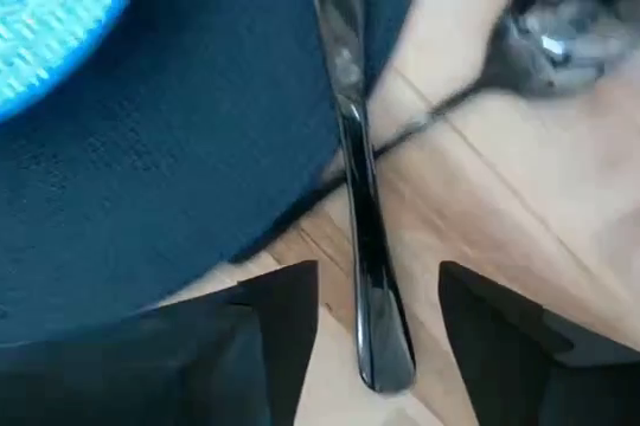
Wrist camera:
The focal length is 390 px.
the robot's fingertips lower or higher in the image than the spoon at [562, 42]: lower
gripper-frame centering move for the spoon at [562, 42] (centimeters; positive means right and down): (+6.5, -6.5)
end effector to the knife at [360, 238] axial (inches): 1.4
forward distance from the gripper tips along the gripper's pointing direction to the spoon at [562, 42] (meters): 0.052
